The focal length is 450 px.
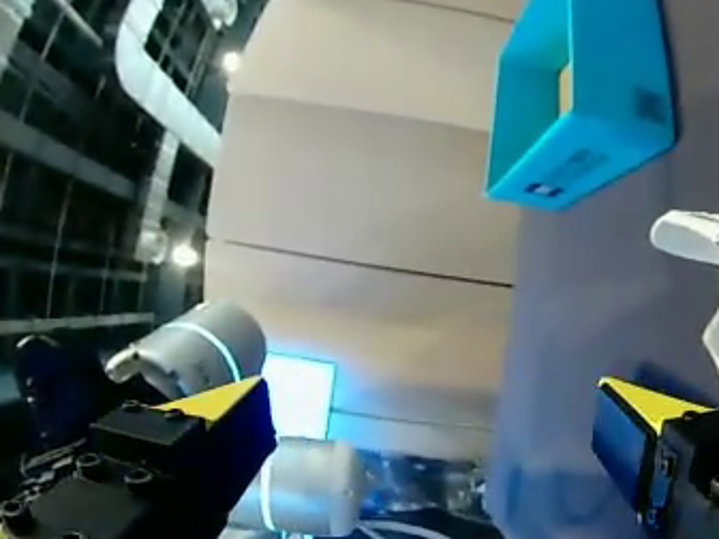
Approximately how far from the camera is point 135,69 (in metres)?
5.078

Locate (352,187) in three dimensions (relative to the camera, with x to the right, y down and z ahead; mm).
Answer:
(-36, -359, 1956)

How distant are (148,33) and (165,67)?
83.3 centimetres

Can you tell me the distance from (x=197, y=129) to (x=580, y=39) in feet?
24.336

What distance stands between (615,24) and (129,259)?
23.639ft

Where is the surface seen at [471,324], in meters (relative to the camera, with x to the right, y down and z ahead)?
(0.508, 0.256, 2.015)

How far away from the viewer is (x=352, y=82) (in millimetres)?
1895

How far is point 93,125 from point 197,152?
2.311 metres

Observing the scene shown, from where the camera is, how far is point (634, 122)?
1.328 feet

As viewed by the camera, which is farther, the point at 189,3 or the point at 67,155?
the point at 189,3

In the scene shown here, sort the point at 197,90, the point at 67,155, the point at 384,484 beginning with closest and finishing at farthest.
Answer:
the point at 384,484 < the point at 67,155 < the point at 197,90

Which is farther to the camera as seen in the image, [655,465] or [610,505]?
[610,505]

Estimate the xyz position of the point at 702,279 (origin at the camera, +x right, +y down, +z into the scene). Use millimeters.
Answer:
(328, 18, 345)

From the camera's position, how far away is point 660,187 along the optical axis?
0.434 m

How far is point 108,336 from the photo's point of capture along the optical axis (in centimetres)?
599.2

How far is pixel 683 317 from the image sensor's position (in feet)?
1.213

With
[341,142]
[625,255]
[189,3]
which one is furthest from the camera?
[189,3]

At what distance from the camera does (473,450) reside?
2.094 meters

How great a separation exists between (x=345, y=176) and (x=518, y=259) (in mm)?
1143

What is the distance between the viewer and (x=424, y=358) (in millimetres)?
2050

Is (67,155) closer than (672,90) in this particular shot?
No

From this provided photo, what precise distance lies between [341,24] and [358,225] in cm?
102.2

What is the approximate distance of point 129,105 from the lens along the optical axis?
18.345 ft
